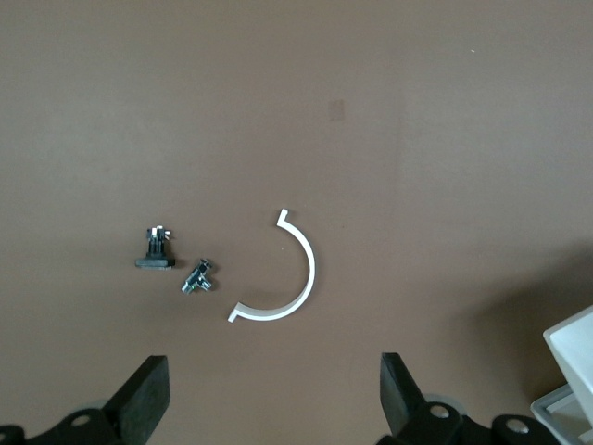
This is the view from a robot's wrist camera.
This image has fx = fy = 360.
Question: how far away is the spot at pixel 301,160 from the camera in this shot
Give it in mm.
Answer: 543 mm

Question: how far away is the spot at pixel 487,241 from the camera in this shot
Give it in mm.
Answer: 553 mm

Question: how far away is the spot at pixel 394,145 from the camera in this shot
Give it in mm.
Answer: 538 mm

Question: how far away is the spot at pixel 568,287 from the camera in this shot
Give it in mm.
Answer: 559 mm

